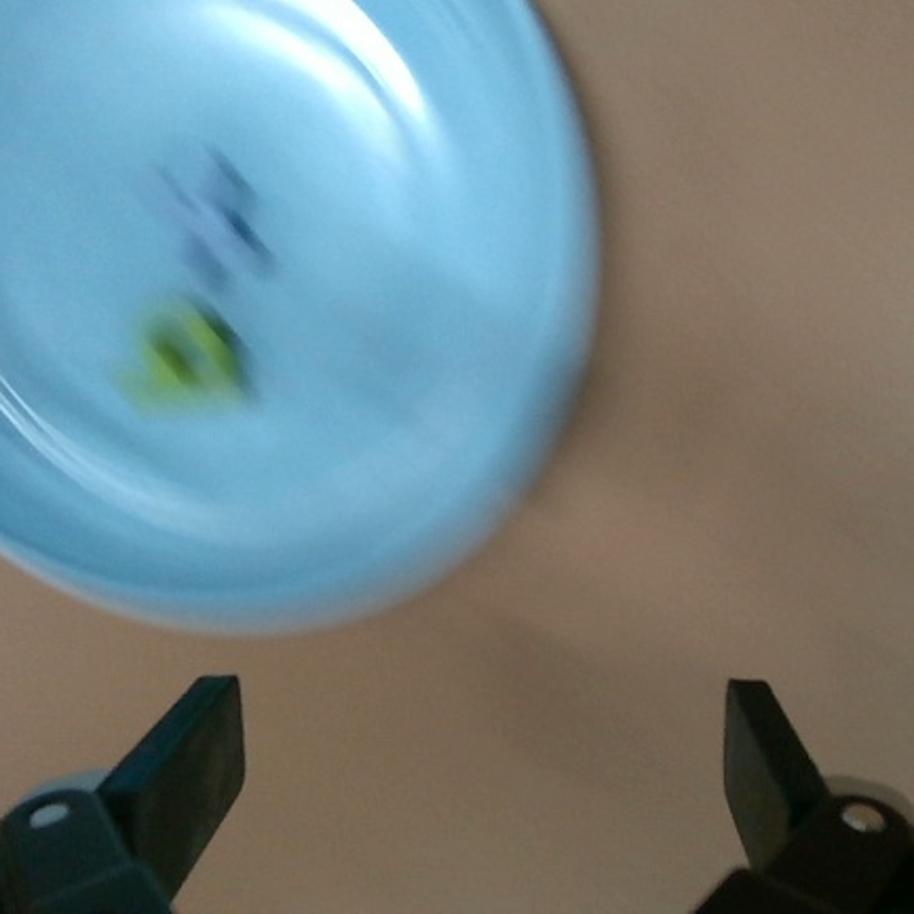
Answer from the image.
Q1. If the hand keeps moving straight where it points, how far until the fingertips are level with the blue plate near (486, 155)?
A1. 3.9 centimetres

Q2. Looking at the wrist camera feed, what's the up/down separation between the blue plate near (486, 155) and the gripper's pointing line?
A2. up by 12.1 centimetres

